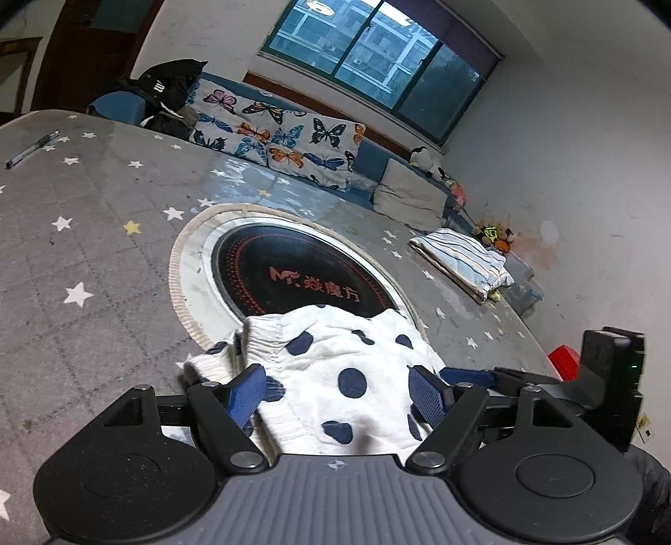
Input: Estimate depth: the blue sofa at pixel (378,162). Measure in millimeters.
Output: Roughly 2083 millimeters from the viewpoint.
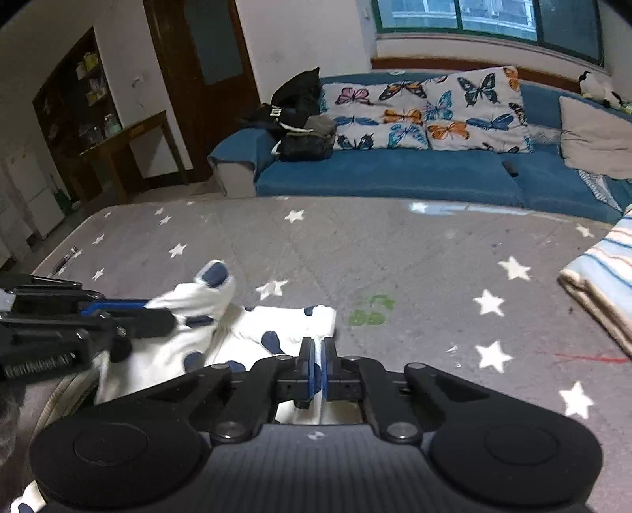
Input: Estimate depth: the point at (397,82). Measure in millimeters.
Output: Roughly 1299 millimeters from the viewpoint.
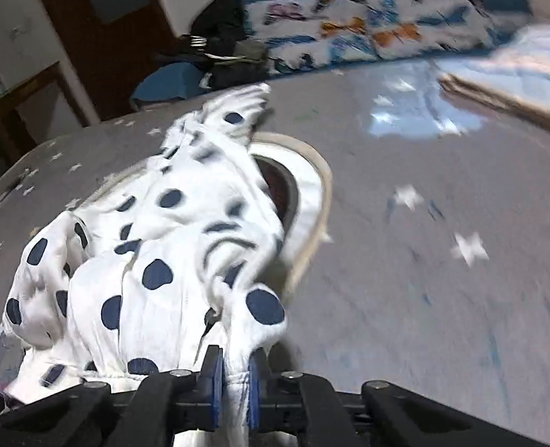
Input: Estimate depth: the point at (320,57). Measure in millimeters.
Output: Roughly 1616 millimeters from the viewpoint.
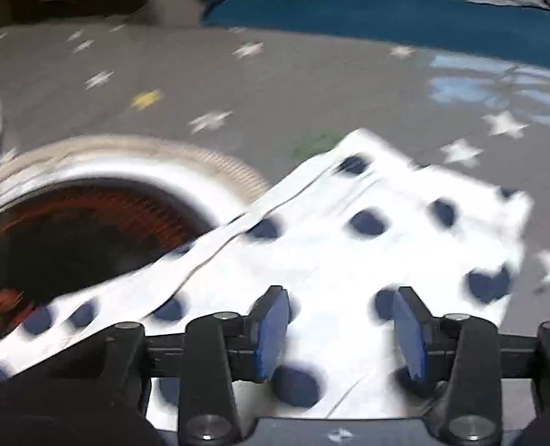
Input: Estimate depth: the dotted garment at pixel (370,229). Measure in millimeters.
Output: Roughly 218 millimeters from the viewpoint.
